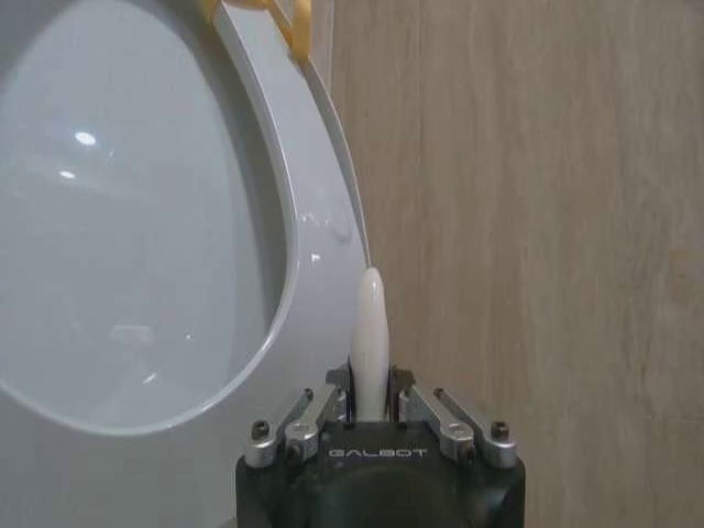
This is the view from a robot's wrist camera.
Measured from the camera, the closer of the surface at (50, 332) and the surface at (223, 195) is the surface at (50, 332).
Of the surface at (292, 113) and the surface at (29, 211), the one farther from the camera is the surface at (292, 113).
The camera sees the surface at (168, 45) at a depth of 12.9 inches.
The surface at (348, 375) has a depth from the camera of 7.6 inches.
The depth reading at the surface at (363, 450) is 4.7 inches.
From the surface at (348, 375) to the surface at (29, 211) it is 8.7 inches.
